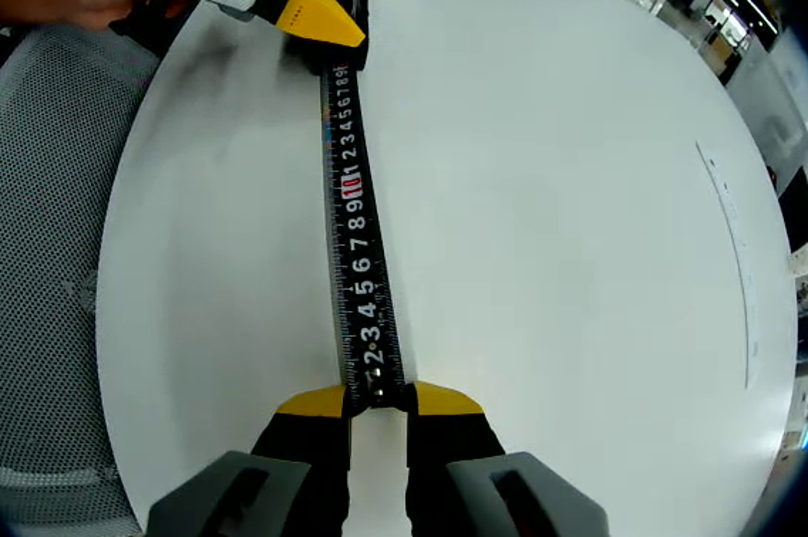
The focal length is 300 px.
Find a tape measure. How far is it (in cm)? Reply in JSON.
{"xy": [363, 300], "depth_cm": 11.9}
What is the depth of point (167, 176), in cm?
16.2
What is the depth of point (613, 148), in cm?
16.4
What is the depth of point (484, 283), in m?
0.139
